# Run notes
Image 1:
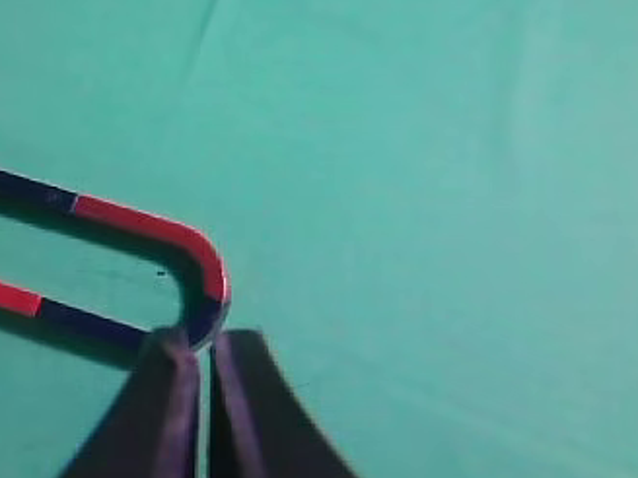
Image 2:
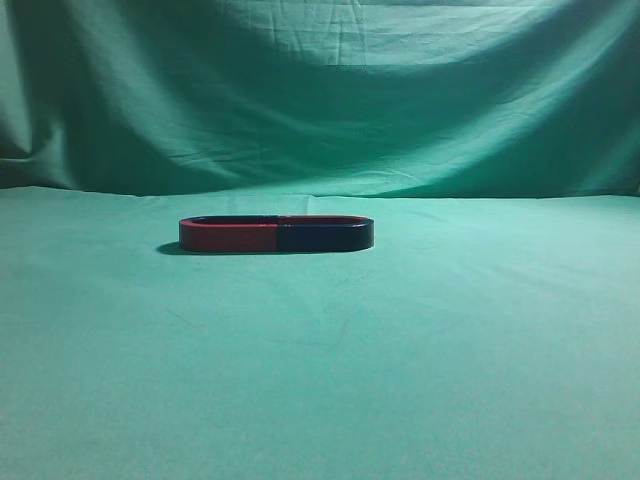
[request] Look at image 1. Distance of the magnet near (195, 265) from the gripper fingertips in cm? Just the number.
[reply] 37.1
